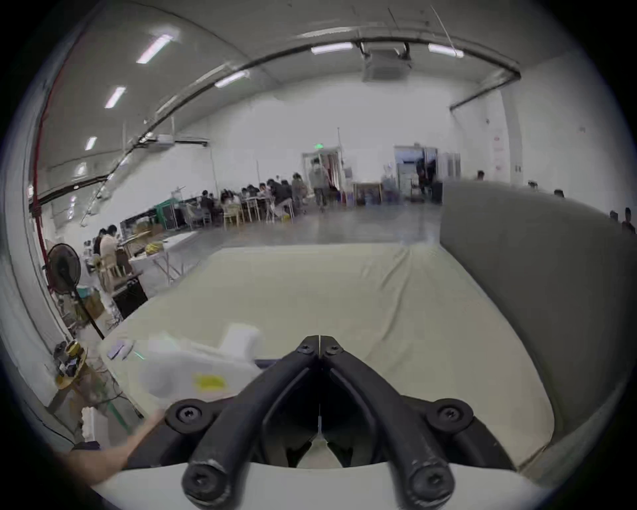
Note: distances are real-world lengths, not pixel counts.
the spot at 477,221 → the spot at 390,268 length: 529 millimeters
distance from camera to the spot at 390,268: 942 millimeters
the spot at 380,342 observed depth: 547 millimeters
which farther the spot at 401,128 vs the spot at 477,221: the spot at 401,128
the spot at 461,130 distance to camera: 4498 millimeters
